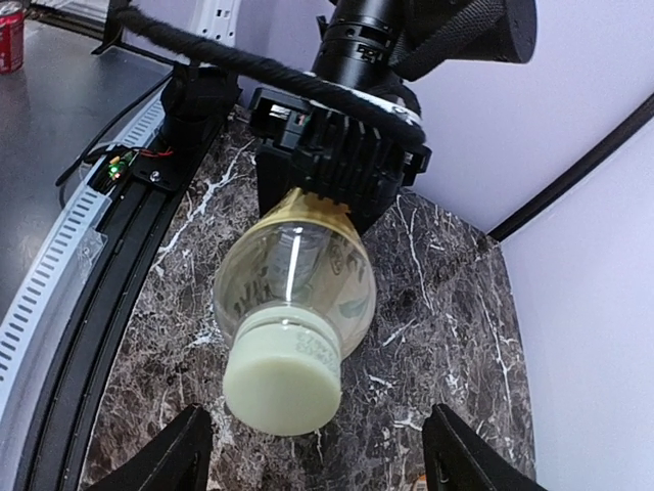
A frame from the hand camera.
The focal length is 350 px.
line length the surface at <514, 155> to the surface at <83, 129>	81.6 cm.
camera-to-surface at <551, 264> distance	67.6 cm.
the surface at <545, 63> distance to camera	49.9 cm.
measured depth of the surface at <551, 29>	44.3 cm.
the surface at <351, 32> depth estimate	17.1 cm.
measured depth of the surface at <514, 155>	67.3 cm.
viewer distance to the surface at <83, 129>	40.6 cm.
